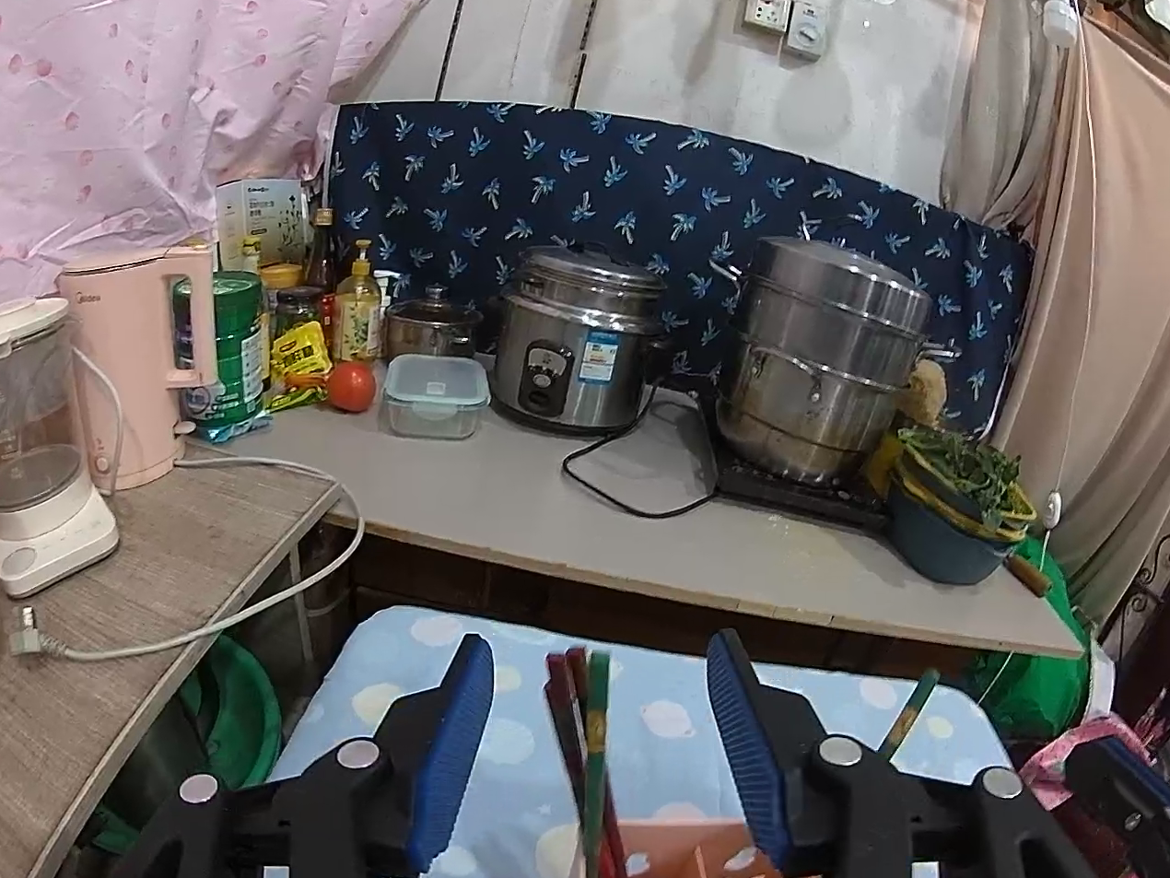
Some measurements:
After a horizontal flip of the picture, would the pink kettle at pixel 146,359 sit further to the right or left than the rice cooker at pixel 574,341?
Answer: right
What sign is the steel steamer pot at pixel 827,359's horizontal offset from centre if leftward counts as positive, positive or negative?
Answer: negative
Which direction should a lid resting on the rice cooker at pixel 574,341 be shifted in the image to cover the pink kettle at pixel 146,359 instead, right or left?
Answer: left
